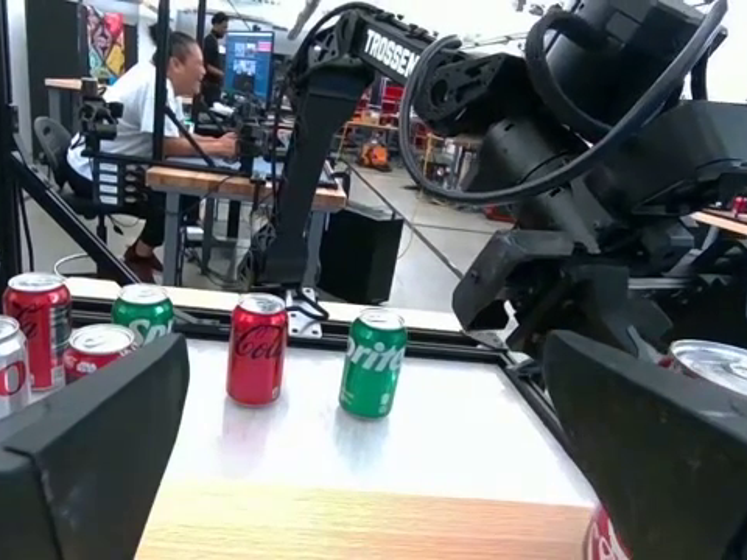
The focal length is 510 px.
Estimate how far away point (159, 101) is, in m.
2.079
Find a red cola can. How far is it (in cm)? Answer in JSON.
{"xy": [101, 343], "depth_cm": 45.4}
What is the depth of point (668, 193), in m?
0.237
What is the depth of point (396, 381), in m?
0.597
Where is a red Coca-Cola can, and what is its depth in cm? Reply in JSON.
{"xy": [257, 339], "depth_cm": 56.7}
